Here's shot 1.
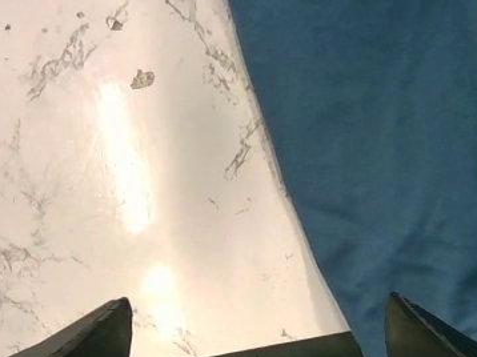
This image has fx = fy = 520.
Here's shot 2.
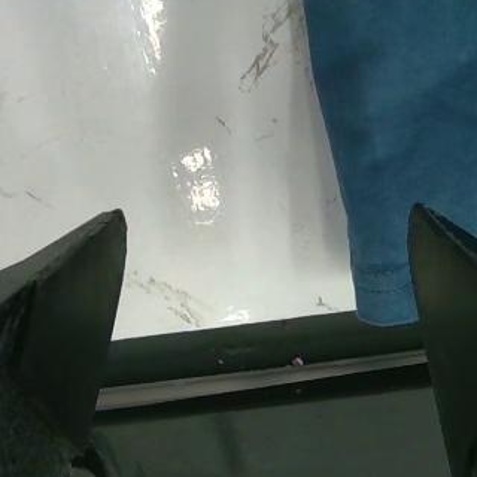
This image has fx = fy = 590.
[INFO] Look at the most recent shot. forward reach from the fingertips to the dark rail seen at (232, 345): 0.7 centimetres
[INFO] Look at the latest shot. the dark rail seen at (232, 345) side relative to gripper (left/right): left
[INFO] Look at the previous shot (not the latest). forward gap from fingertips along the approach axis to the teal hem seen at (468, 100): 12.0 centimetres
